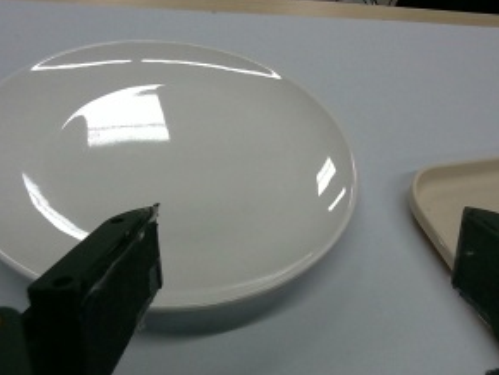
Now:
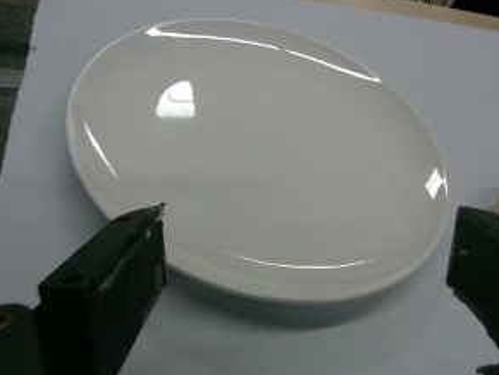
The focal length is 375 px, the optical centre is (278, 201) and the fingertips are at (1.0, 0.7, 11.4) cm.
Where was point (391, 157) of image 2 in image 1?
[302, 153]
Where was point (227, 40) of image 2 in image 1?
[129, 62]
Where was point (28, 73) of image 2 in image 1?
out of view
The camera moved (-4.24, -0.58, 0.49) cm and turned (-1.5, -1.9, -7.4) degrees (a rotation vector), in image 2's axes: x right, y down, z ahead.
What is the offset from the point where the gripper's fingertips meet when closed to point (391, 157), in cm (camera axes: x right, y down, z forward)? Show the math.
Same point in image 1: (302, 153)
Lens distortion: small
Without the rotation = (302, 153) rotated by (1.5, 1.9, 7.4) degrees = (321, 147)
Shift in x = 321 - 391 = -70 px
Pixels from centre = 321 - 278 = 43 px
Depth = (focal length · move right - pixels from centre · move ahead) / shift = (375 · (-4.24) - 43 · 0.49) / (-70) = (-1590 - 21.07) / (-70) = -1611.07 / (-70) = 23.0 cm
Right of the camera = (x - centre x) · depth / focal length = (391 - 278) · 23.0 / 375 = 6.9 cm
Down from the camera = (y - centre y) · depth / focal length = (157 - 201) · 23.0 / 375 = -2.7 cm
From the fingertips = (right, down, depth) - fingertips = (6.9, -2.7, 23.0) - (1.0, 0.7, 11.4) = (5.9, -3.4, 11.6) cm
If I closed now, would that point be between the fingertips? no
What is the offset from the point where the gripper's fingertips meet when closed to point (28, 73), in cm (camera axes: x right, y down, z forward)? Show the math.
Same point in image 1: out of view, so can't triangulate
Estimated depth ≈ 19.8 cm
Right of the camera ≈ -13.4 cm
Down from the camera ≈ -6.9 cm
From the fingertips = (right, down, depth) - fingertips = (-13.4, -6.9, 19.8) - (1.0, 0.7, 11.4) = (-14.4, -7.6, 8.4) cm
If I closed now, would that point be between the fingertips? no
